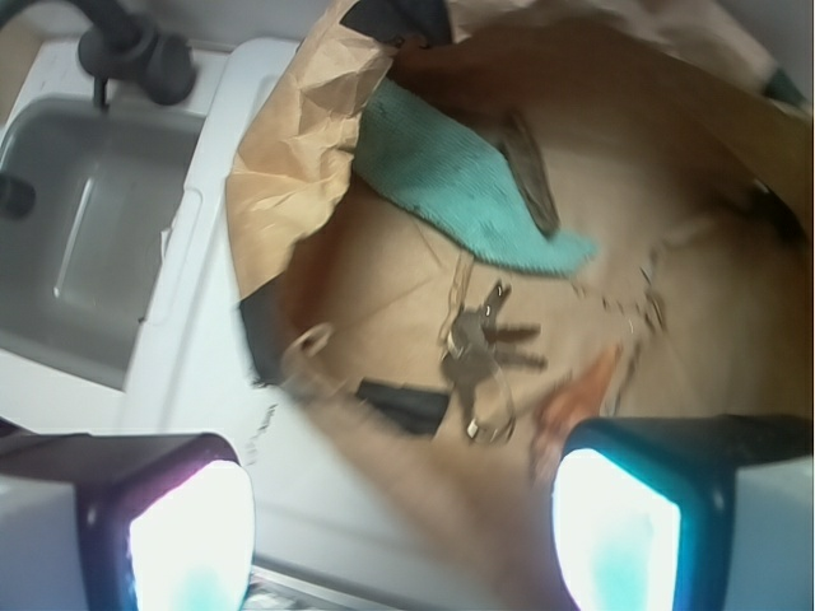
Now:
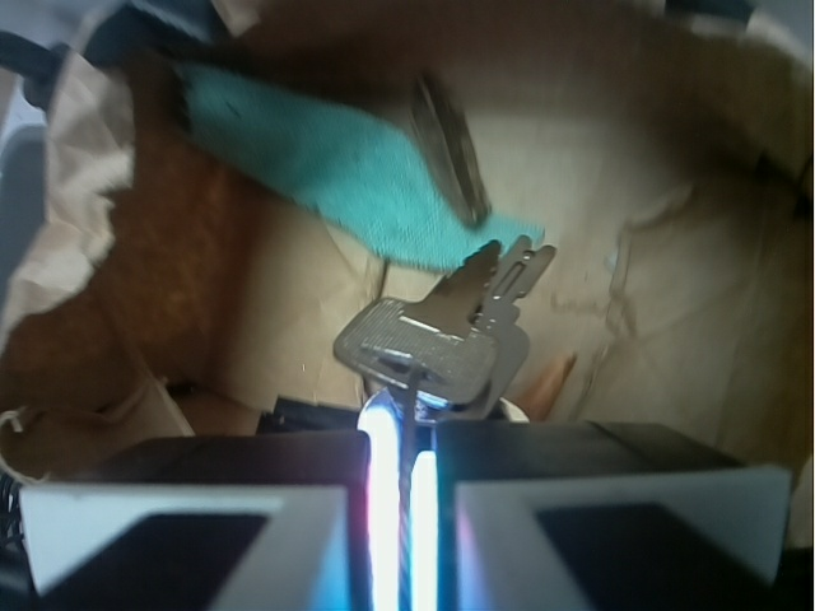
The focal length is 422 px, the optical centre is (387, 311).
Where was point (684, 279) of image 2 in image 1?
[698, 287]
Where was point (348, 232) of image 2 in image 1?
[443, 230]
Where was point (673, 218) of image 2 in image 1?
[690, 242]
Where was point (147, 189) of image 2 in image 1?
hidden
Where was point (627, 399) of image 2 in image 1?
[659, 379]
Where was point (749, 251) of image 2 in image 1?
[742, 269]
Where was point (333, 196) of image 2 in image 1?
[433, 198]
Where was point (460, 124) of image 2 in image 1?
[538, 153]
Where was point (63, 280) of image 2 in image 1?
[311, 218]
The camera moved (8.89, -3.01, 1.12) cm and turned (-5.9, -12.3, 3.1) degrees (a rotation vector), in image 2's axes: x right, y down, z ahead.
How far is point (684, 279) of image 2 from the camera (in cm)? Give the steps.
Same point in image 1: (698, 287)
Lens distortion: too large to triangulate
Depth by eye ~ 16.1 cm
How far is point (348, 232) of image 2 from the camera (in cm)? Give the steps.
Same point in image 1: (443, 230)
Lens distortion: small
With the camera's turn undone = (443, 230) rotated by (5.9, 12.3, -3.1) degrees = (536, 172)
Parallax in x = 536 - 348 = 188 px
Pixels from centre = 536 - 387 = 149 px
Depth = (focal length * move right - pixels from centre * move ahead) / parallax = (422 * 8.89 - 149 * 1.12) / 188 = (3751.58 - 166.88) / 188 = 3584.7 / 188 = 19.1 cm
